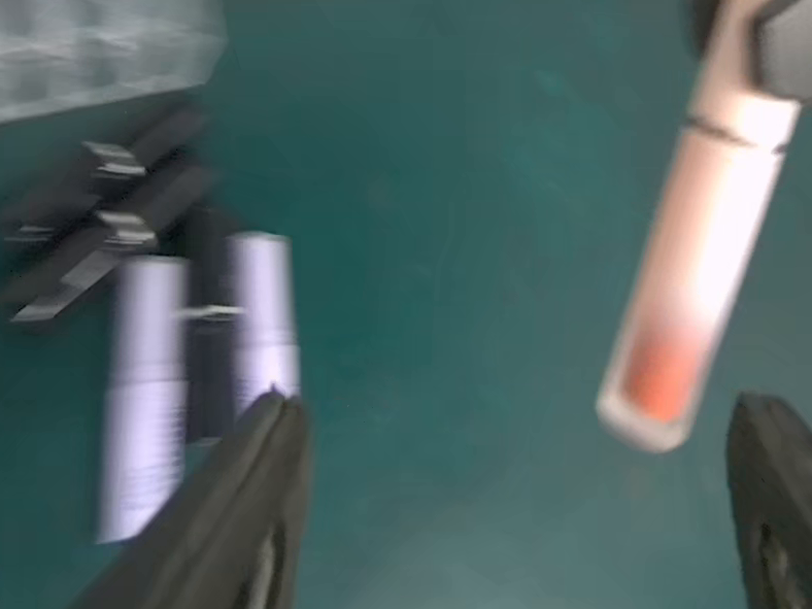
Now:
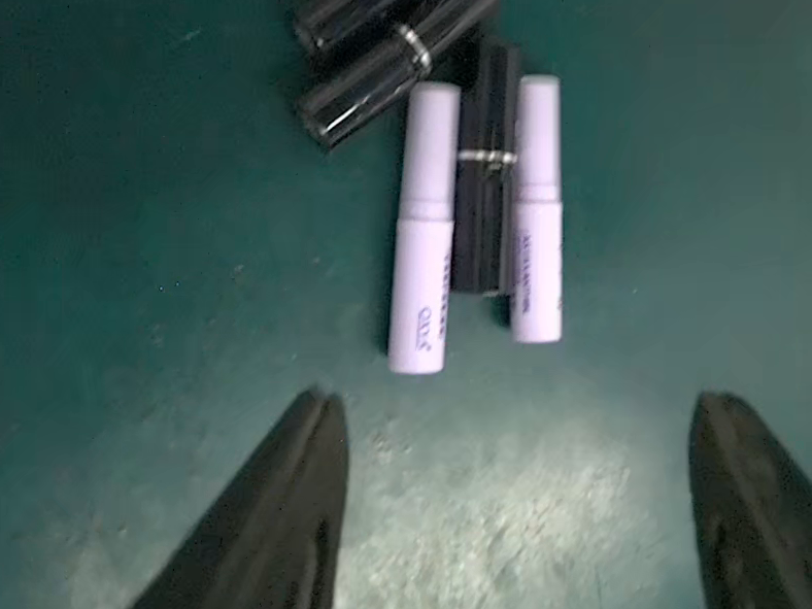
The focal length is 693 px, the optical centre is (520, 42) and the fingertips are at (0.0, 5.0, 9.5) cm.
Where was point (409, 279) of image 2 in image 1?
[119, 443]
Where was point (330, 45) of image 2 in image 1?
[34, 241]
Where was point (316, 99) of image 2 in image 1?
[19, 290]
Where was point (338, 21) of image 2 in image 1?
[40, 217]
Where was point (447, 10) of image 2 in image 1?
[161, 193]
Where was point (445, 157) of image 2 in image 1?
[161, 321]
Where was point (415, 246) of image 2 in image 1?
[126, 410]
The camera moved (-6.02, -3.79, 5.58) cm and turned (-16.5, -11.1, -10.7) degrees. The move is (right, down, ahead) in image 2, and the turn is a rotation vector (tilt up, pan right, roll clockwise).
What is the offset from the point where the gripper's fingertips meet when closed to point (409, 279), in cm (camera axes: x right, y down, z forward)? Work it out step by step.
Match in image 1: (119, 443)
Lens distortion: small
Without the rotation = (119, 443) rotated by (16.5, 11.1, 10.7) degrees = (272, 134)
Parallax in y = 134 - 279 = -145 px
Pixels from centre = 134 - 42 = 92 px
Depth = (focal length * move down - pixels from centre * move ahead) / parallax = (693 * (-3.79) - 92 * 5.58) / (-145) = (-2626.47 - 513.36) / (-145) = -3139.83 / (-145) = 21.7 cm
Right of the camera ≈ -3.5 cm
Down from the camera ≈ 7.0 cm
From the fingertips = (right, down, depth) - fingertips = (-3.5, 7.0, 21.7) - (0.0, 5.0, 9.5) = (-3.5, 2.0, 12.2) cm
Between the fingers? no
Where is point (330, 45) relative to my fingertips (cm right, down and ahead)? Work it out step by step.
Match in image 1: (34, 241)
Lens distortion: small
Without the rotation = (34, 241) rotated by (16.5, 11.1, 10.7) degrees = (213, -43)
Parallax in x = 213 - 330 = -117 px
Pixels from centre = 213 - 520 = -307 px
Depth = (focal length * move right - pixels from centre * move ahead) / parallax = (693 * (-6.02) - (-307) * 5.58) / (-117) = (-4171.86 - (-1713.06)) / (-117) = -2458.8 / (-117) = 21.0 cm
Right of the camera = (x - centre x) * depth / focal length = (330 - 520) * 21.0 / 693 = -5.8 cm
Down from the camera = (y - centre y) * depth / focal length = (45 - 42) * 21.0 / 693 = 0.1 cm
From the fingertips = (right, down, depth) - fingertips = (-5.8, 0.1, 21.0) - (0.0, 5.0, 9.5) = (-5.8, -4.9, 11.5) cm
Between the fingers? no
